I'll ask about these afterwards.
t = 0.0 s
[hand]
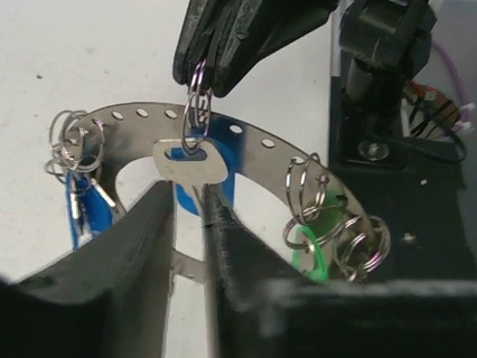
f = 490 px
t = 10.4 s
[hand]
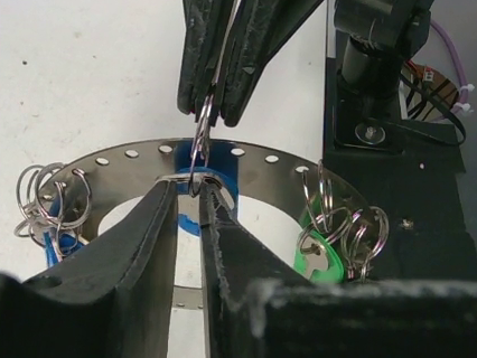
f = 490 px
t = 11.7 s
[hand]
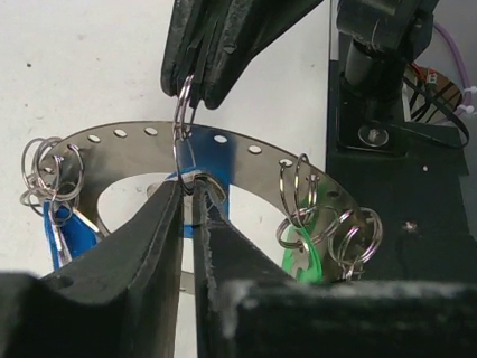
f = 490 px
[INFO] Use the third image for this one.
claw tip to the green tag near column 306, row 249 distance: 5 centimeters.
